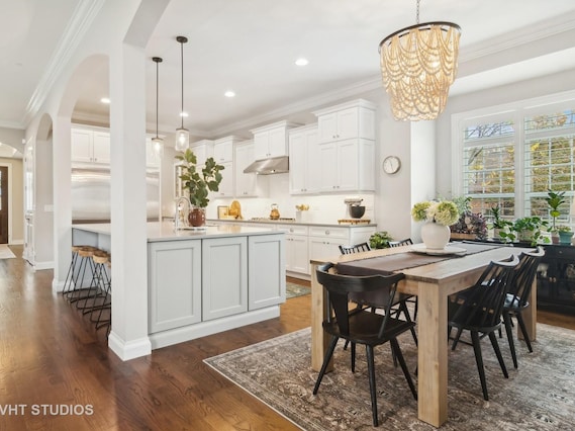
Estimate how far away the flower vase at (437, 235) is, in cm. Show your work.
Edges: (421, 235), (450, 235)
True size ≈ 23.0 cm
Size in the image = 450 − 421 = 29 px
Focal length ≈ 370 px
Depth = focal length × true size ÷ size in the image = 370 × 23.0 ÷ 29 = 293.4 cm
